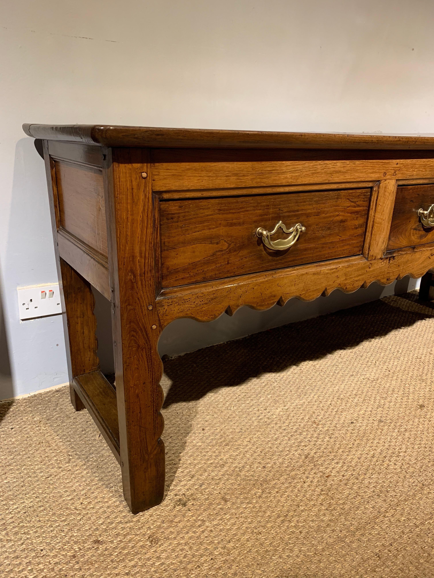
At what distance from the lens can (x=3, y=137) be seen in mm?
946

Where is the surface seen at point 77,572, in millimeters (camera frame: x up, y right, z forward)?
(-447, -221, 667)

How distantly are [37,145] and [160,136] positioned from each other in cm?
55

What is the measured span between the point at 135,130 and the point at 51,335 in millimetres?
744

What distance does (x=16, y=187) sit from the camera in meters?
0.98

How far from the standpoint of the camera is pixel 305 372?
4.10ft

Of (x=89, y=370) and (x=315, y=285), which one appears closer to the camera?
(x=315, y=285)

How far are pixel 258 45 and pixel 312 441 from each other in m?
1.09

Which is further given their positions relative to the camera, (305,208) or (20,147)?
(20,147)

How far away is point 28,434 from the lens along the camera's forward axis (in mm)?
981

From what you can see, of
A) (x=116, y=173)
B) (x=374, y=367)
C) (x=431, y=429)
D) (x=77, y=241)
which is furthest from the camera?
(x=374, y=367)

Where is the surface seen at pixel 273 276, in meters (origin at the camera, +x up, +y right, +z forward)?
(0.02, 0.11, 0.81)

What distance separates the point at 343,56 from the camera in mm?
1401

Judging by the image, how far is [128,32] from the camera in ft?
3.34

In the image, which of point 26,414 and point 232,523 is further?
point 26,414

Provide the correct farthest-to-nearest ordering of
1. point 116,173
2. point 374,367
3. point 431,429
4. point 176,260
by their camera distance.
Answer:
1. point 374,367
2. point 431,429
3. point 176,260
4. point 116,173

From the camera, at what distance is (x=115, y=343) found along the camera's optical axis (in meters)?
0.70

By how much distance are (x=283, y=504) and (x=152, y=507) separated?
247 mm

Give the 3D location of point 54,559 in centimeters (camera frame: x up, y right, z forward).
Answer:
(-44, -26, 69)

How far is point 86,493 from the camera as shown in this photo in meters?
0.82

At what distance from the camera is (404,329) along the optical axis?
1551mm

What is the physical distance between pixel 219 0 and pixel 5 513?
1.29 m

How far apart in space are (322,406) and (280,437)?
0.18 meters
